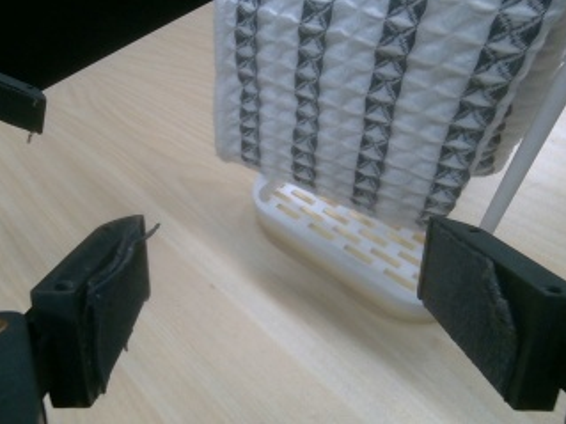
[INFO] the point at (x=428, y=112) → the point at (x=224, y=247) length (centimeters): 18.5
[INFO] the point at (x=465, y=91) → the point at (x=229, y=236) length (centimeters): 20.2
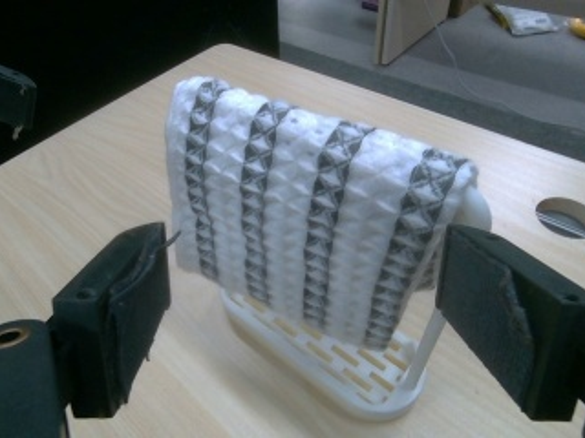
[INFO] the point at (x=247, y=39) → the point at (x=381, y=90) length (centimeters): 57.8
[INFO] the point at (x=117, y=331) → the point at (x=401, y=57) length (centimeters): 196.4
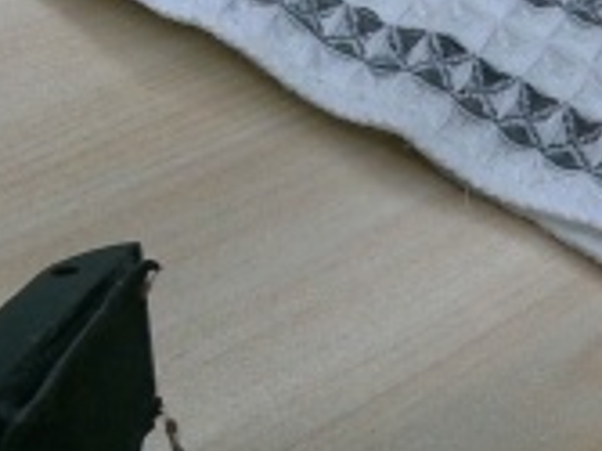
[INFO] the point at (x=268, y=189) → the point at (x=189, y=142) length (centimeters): 1.9
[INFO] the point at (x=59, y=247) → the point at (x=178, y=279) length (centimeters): 2.2
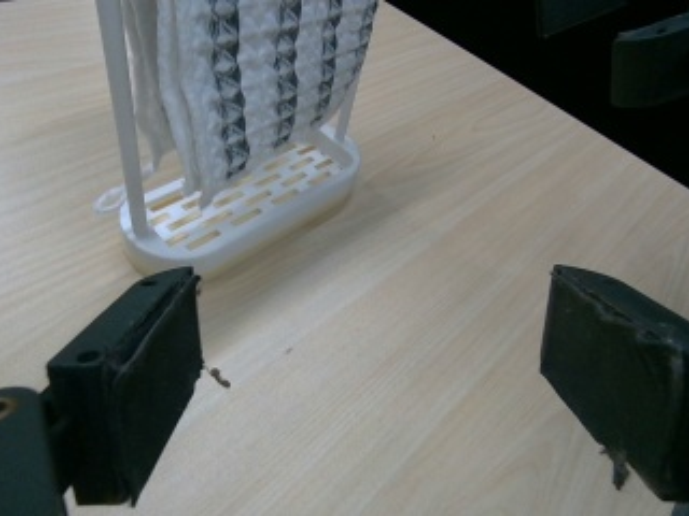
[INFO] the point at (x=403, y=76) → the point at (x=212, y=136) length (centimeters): 33.3
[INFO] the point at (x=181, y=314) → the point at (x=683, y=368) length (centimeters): 8.0
